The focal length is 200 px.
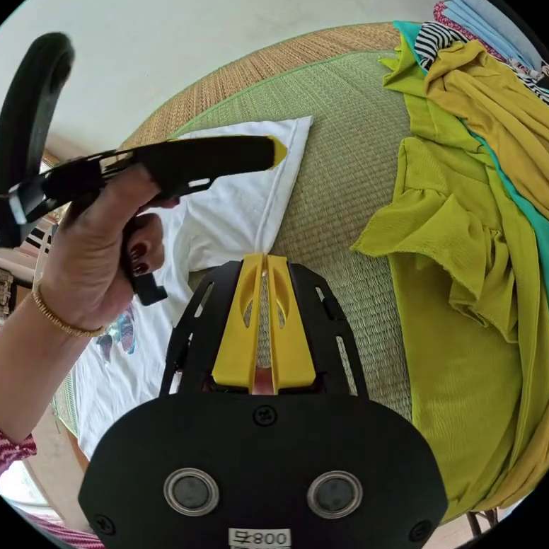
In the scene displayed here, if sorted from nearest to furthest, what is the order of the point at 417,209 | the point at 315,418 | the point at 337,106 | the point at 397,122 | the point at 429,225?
the point at 315,418 → the point at 429,225 → the point at 417,209 → the point at 397,122 → the point at 337,106

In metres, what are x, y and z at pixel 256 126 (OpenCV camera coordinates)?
(-0.027, -0.239, 0.266)

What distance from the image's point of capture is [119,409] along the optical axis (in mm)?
241

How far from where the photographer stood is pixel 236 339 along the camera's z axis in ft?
0.235

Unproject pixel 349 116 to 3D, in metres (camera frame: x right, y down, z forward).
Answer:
(0.108, -0.218, 0.212)

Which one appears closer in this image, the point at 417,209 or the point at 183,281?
the point at 417,209

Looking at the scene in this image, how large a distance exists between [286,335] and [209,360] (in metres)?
0.030

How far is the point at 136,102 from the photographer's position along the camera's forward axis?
0.415 metres

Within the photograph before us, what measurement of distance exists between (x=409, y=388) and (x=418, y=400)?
0.53 inches

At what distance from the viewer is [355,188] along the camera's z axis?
19.1 cm

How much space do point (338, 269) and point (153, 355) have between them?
0.262 m

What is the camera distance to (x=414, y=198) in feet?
0.486

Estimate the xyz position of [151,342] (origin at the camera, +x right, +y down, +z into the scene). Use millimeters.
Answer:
(-175, 99, 242)

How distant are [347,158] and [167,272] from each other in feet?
0.909

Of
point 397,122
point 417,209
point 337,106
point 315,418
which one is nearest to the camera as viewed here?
point 315,418

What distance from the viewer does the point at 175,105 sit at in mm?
426

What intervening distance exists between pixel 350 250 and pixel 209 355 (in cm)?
15.8

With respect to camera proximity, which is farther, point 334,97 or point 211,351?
point 334,97

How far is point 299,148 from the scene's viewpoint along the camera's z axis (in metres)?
0.226

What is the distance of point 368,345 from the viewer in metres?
0.157

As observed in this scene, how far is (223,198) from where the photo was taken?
25.5cm

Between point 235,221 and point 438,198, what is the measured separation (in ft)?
0.716
